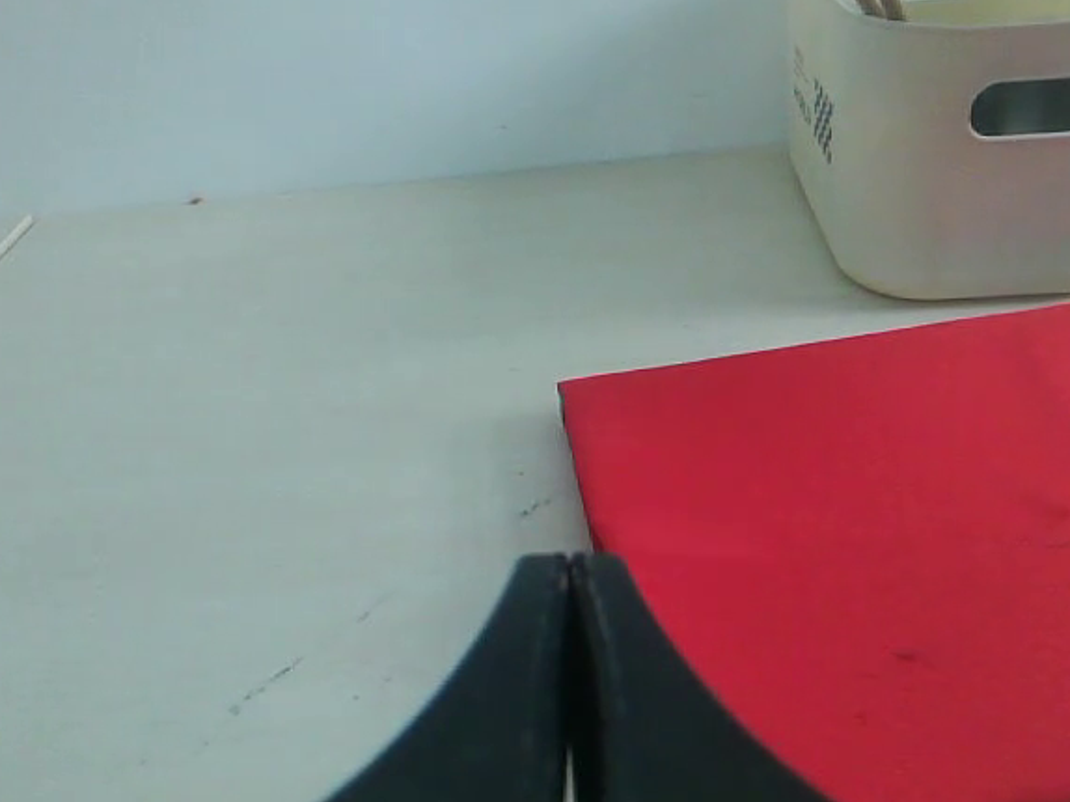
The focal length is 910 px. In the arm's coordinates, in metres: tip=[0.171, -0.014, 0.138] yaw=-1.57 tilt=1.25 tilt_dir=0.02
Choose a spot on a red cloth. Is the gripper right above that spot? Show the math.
Red cloth: at (893, 538)
Where the gripper would land: below the picture
Error right in the picture: about 0.105 m
Error up in the picture: about 0.150 m
Picture right, in the arm's axes = (cos(yaw), sin(yaw)) = (cos(-1.57), sin(-1.57)) = (0.001, -1.000)
Picture up, in the arm's axes = (-sin(yaw), cos(yaw)) = (1.000, 0.001)
Move = error right * picture right + error up * picture up = 0.105 * (0.001, -1.000) + 0.150 * (1.000, 0.001) = (0.150, -0.105) m
Target = tip + move = (0.171, -0.014) + (0.150, -0.105) = (0.321, -0.119) m
Distance to move = sqrt(0.150^2 + (-0.105)^2) = 0.183 m
Lined up (within 0.02 m)? 0.183 >= 0.02, so no
